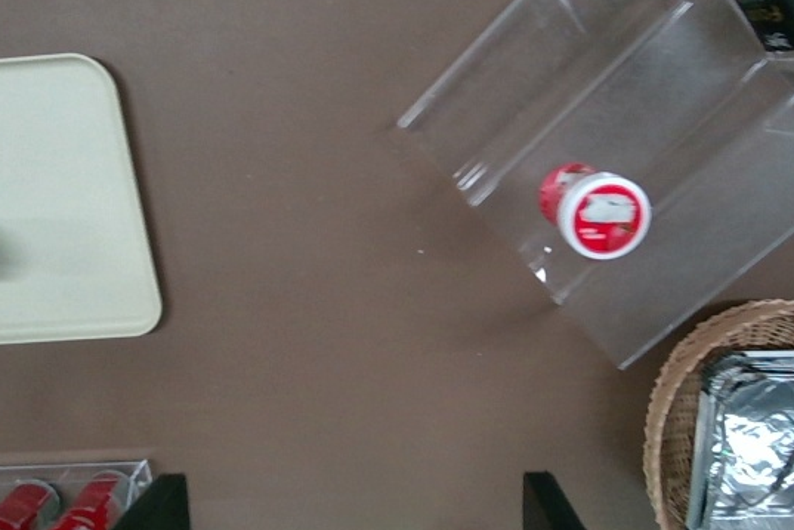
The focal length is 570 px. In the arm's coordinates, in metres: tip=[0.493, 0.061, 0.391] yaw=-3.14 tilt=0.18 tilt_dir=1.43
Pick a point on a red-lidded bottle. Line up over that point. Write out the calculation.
Red-lidded bottle: at (595, 210)
Going straight down, the gripper lands at: (395, 210)
Gap right in the image: about 0.131 m
Gap up in the image: about 0.030 m
Image right, in the arm's axes = (cos(yaw), sin(yaw)) = (cos(-3.14), sin(-3.14)) = (-1.000, -0.002)
Image up, in the arm's axes = (-sin(yaw), cos(yaw)) = (0.002, -1.000)
Move = gap right * image right + gap up * image up = 0.131 * (-1.000, -0.002) + 0.030 * (0.002, -1.000) = (-0.131, -0.030) m
Goal = tip + move = (0.493, 0.061) + (-0.131, -0.030) = (0.362, 0.031) m
Distance to move = sqrt((-0.131)^2 + (-0.030)^2) = 0.134 m
Lined up before the move (within 0.02 m)? 0.134 >= 0.02, so no
